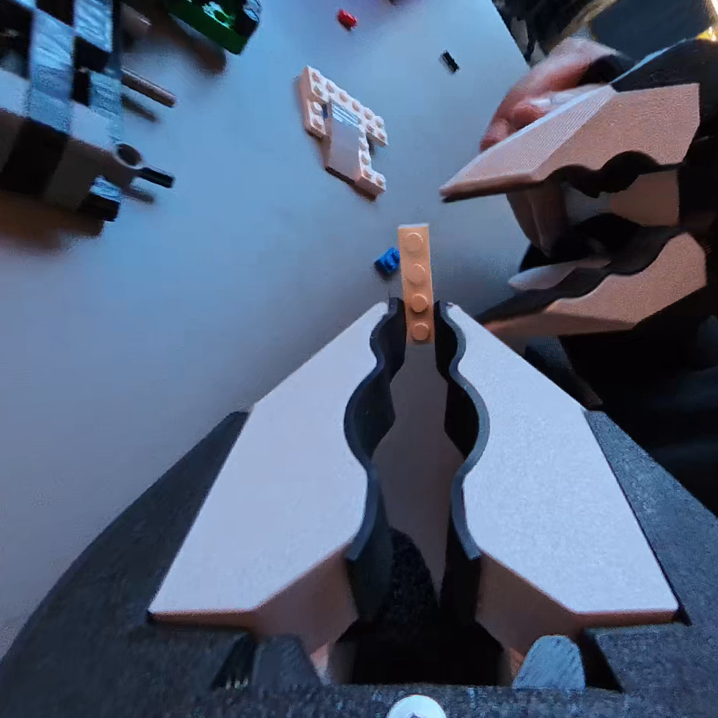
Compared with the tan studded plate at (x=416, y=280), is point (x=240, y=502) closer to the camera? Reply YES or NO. YES
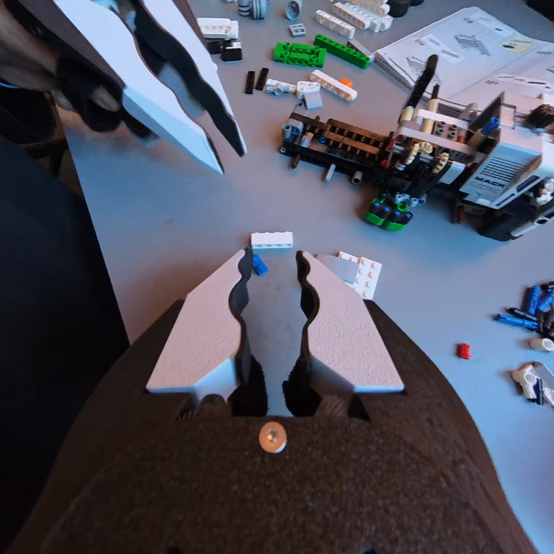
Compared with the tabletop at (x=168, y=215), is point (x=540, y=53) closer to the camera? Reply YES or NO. NO
